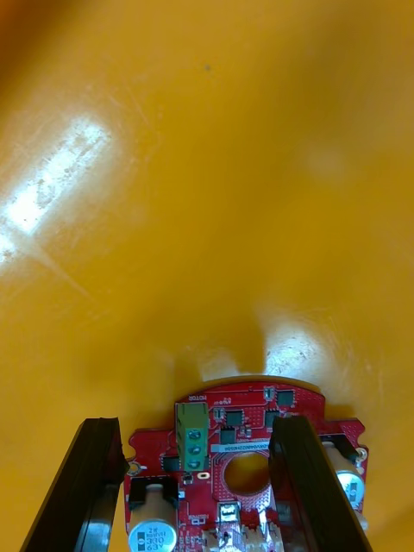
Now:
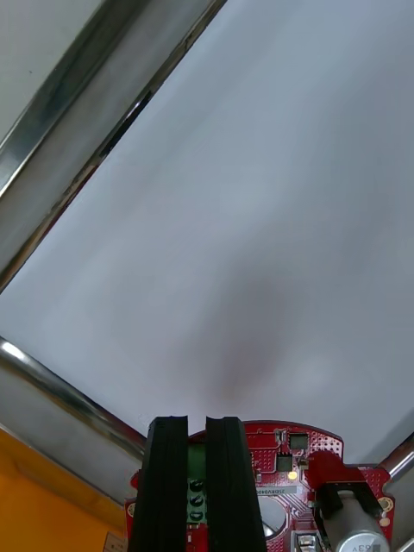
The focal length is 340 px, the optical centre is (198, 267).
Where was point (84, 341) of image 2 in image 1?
out of view
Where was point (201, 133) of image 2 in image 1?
out of view
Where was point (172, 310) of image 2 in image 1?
out of view
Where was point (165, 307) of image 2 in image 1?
out of view
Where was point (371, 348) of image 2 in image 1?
out of view
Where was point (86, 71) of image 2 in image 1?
out of view
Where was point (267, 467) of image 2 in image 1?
moved
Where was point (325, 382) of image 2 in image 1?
out of view
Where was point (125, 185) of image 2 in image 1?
out of view
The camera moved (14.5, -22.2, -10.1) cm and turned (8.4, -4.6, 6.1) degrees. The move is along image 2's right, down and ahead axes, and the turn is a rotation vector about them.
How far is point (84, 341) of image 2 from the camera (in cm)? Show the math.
Same point in image 1: out of view, so can't triangulate
Depth ≈ 16.5 cm
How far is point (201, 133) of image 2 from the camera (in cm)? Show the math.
Same point in image 1: out of view, so can't triangulate
Depth ≈ 14.9 cm
